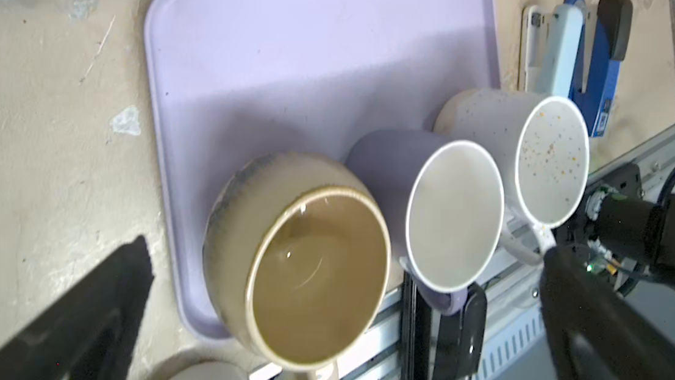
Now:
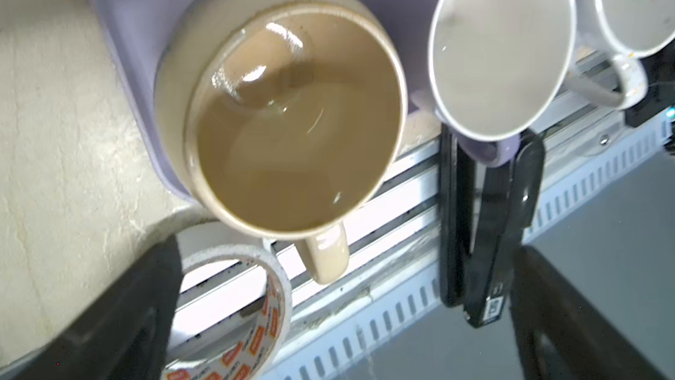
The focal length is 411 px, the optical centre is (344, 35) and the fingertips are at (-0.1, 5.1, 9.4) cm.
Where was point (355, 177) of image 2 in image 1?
[350, 318]
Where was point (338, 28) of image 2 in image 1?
[346, 203]
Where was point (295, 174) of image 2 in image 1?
[300, 314]
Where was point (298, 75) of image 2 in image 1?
[297, 228]
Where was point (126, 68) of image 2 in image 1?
[172, 216]
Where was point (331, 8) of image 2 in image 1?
[347, 190]
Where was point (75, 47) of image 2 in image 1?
[133, 198]
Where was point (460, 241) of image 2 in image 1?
out of view
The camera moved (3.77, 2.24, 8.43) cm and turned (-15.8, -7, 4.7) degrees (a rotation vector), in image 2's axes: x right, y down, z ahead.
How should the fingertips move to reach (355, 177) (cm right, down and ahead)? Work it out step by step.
Match in image 1: (350, 318)
Lens distortion: small
Without the rotation = (350, 318) rotated by (15.8, 7, -4.7) degrees = (413, 174)
Shift in x = 413 - 355 = 58 px
Pixels from centre = 413 - 344 = 69 px
Depth = (focal length * move right - pixels from centre * move ahead) / shift = (411 * 3.77 - 69 * 8.43) / 58 = (1549.47 - 581.67) / 58 = 967.8 / 58 = 16.7 cm
Right of the camera: about 0.5 cm
Down from the camera: about 5.4 cm
From the fingertips = (right, down, depth) - fingertips = (0.5, 5.4, 16.7) - (-0.1, 5.1, 9.4) = (0.6, 0.3, 7.3) cm
Is that point where the fingertips would close? no
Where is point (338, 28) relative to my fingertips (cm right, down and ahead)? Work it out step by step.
Match in image 1: (346, 203)
Lens distortion: small
Without the rotation = (346, 203) rotated by (15.8, 7, -4.7) degrees = (403, 80)
Shift in x = 403 - 338 = 65 px
Pixels from centre = 403 - 344 = 59 px
Depth = (focal length * move right - pixels from centre * move ahead) / shift = (411 * 3.77 - 59 * 8.43) / 65 = (1549.47 - 497.37) / 65 = 1052.1 / 65 = 16.2 cm
Right of the camera = (x - centre x) * depth / focal length = (338 - 344) * 16.2 / 411 = -0.2 cm
Down from the camera = (y - centre y) * depth / focal length = (28 - 35) * 16.2 / 411 = -0.3 cm
From the fingertips = (right, down, depth) - fingertips = (-0.2, -0.3, 16.2) - (-0.1, 5.1, 9.4) = (-0.1, -5.4, 6.8) cm
Is that point where the fingertips would close? no
